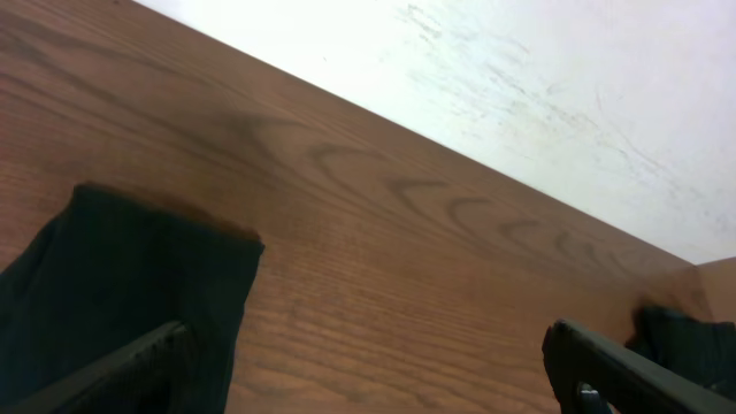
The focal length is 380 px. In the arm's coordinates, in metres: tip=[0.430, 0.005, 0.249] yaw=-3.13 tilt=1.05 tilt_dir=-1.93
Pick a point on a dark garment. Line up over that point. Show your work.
Dark garment: at (123, 269)
Spot straight below the gripper: (193, 379)
Gap right in the image: about -0.067 m
Gap up in the image: about 0.070 m
Image right, in the arm's axes = (cos(yaw), sin(yaw)) = (cos(-3.13), sin(-3.13)) = (-1.000, -0.012)
Image up, in the arm's axes = (-sin(yaw), cos(yaw)) = (0.012, -1.000)
Move = gap right * image right + gap up * image up = -0.067 * (-1.000, -0.012) + 0.070 * (0.012, -1.000) = (0.068, -0.069) m
New position = tip + move = (0.430, 0.005) + (0.068, -0.069) = (0.498, -0.064) m
Length of the move = sqrt(0.068^2 + (-0.069)^2) = 0.097 m
Lined up before moving (within 0.02 m)? 0.097 >= 0.02, so no
